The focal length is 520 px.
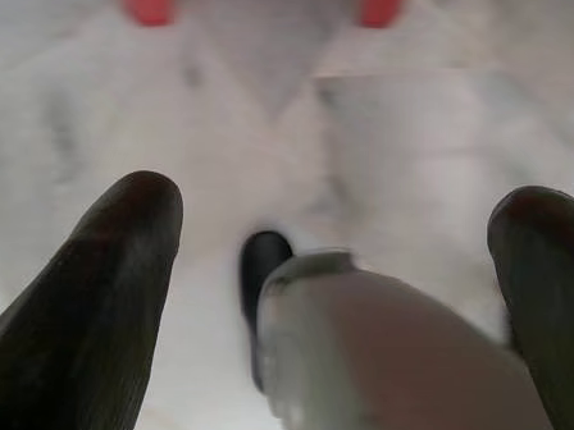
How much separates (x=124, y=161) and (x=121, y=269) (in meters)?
0.591

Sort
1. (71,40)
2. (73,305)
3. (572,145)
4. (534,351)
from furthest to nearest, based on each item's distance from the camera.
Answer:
(572,145) → (71,40) → (534,351) → (73,305)

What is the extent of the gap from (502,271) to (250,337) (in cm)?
56.6

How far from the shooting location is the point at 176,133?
633mm

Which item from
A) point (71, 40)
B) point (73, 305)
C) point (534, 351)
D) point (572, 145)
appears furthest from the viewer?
point (572, 145)

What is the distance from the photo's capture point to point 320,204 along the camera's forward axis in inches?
25.39

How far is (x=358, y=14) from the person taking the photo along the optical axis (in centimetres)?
61.9

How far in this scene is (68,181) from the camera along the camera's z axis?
2.066ft

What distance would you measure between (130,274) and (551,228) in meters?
0.067

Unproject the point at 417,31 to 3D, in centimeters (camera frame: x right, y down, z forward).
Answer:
(16.8, -23.7, 65.8)

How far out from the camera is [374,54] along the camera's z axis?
25.37 inches

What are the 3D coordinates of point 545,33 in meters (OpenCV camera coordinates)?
(0.390, -0.273, 0.762)

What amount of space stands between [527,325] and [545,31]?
32.08 inches

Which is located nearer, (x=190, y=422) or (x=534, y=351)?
(x=534, y=351)

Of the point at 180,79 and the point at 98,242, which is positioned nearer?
the point at 98,242

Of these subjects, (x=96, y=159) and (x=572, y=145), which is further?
(x=572, y=145)

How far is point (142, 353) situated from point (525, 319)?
0.065 m

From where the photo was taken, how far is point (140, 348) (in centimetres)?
8.2

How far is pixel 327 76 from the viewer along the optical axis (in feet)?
2.099

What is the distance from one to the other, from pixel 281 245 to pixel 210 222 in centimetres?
9.0

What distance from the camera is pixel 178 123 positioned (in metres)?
0.633

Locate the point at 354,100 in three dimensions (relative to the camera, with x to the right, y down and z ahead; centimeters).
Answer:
(8.4, -14.3, 64.3)

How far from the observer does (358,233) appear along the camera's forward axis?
64.9 cm
